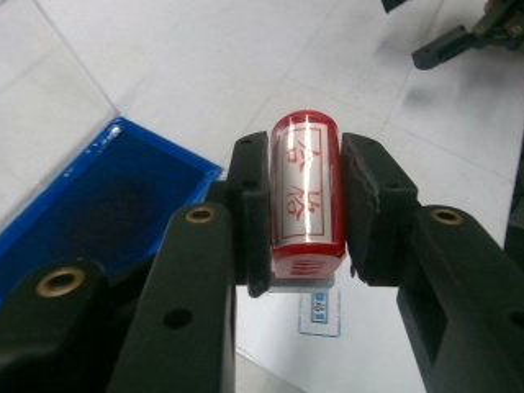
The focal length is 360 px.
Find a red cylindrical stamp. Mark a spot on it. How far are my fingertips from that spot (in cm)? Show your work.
Where the fingertips would meet: pixel (295, 181), depth ≈ 10.8 cm
Red cylindrical stamp: pixel (307, 230), depth ≈ 9.8 cm
Ahead = object depth - fingertip depth = 9.8 - 10.8 = -1.0 cm
Right of the fingertips ≈ 0.3 cm
Down from the fingertips ≈ 1.4 cm
Distance = sqrt(ahead^2 + right^2 + down^2) = sqrt((-1.0)^2 + 0.3^2 + 1.4^2) = 1.7 cm
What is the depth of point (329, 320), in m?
0.206
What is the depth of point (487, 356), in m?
0.052
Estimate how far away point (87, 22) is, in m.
0.300
